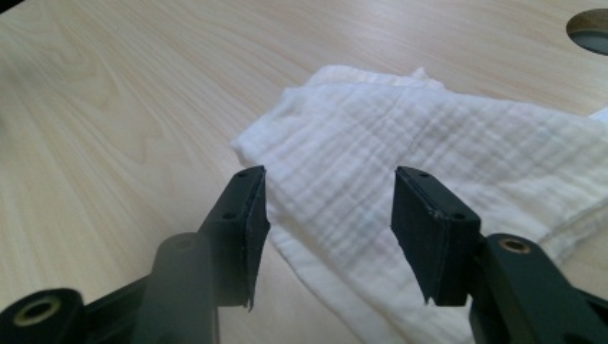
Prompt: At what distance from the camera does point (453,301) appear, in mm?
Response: approximately 74 mm

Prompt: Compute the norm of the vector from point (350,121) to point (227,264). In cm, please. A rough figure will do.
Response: approximately 14 cm

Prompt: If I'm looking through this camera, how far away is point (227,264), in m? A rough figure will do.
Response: approximately 0.07 m

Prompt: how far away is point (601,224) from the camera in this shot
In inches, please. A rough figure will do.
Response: approximately 6 in

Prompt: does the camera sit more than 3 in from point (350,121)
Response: yes

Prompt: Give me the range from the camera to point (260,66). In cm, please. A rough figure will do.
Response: approximately 25 cm

